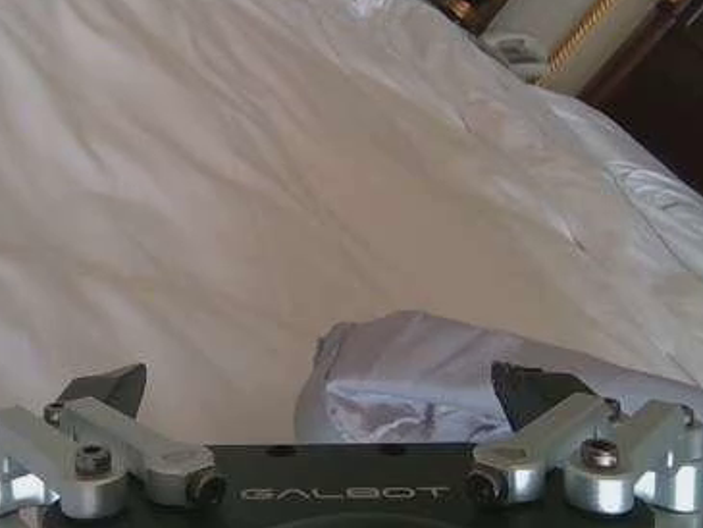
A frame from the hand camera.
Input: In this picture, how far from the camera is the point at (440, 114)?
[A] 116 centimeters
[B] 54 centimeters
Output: A
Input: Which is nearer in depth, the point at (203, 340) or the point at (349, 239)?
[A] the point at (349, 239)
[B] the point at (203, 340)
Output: B
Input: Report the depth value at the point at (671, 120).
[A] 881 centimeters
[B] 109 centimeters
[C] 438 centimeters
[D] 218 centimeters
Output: D
